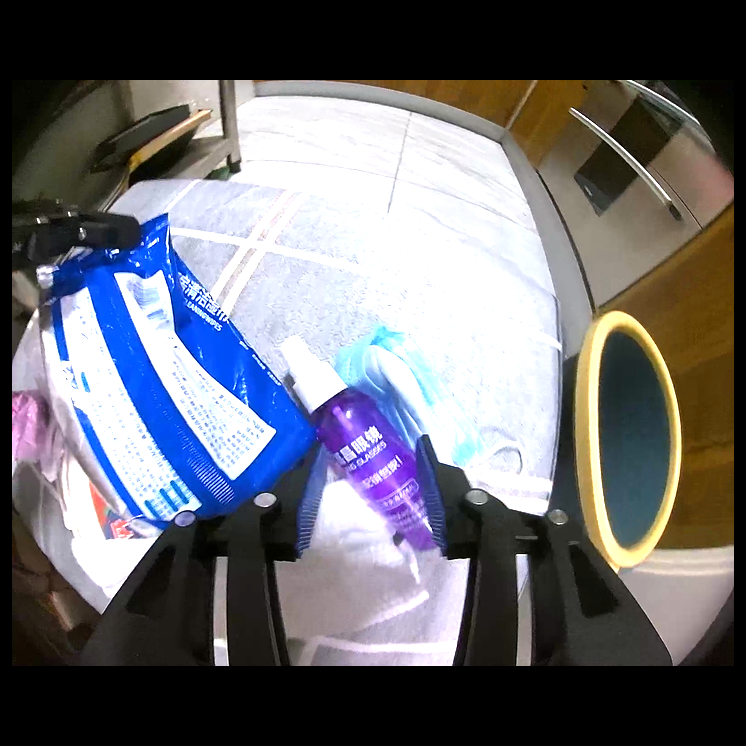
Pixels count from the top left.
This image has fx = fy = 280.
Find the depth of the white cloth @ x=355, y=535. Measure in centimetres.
Its depth is about 13.5cm.

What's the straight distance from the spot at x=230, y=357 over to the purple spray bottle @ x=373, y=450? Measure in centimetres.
About 8.5cm apart.

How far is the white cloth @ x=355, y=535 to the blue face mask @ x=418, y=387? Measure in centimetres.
Close to 8.8cm.

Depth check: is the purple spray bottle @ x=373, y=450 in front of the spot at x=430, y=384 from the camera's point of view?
yep

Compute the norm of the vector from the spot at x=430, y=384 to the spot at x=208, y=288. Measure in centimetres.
~16.0cm

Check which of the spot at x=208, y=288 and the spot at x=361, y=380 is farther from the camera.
the spot at x=208, y=288

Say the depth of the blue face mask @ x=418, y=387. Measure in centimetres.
That's 13.0cm.

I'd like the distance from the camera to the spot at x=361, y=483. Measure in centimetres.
11.6cm from the camera.

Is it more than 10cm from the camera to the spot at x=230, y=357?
yep

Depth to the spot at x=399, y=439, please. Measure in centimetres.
12.4cm, roughly.

